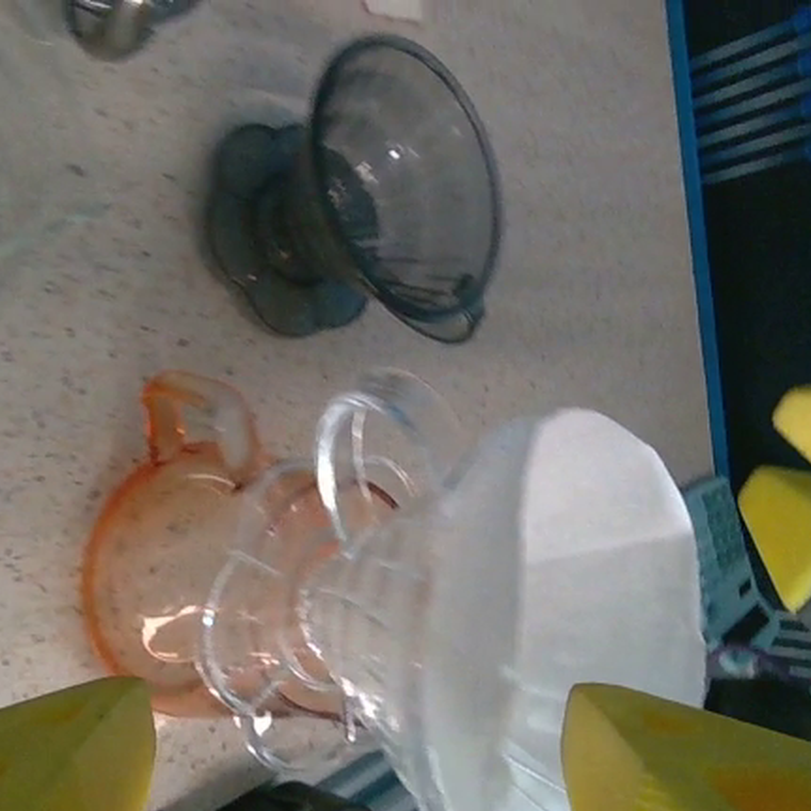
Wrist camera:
Prompt: Would the gripper have to move left or right to meet the filter at (572, 603)?
Response: Right

Prompt: How far away along the pointing direction is the filter at (572, 603) from the gripper fingertips? Give it in millimeters.
Response: 51 mm

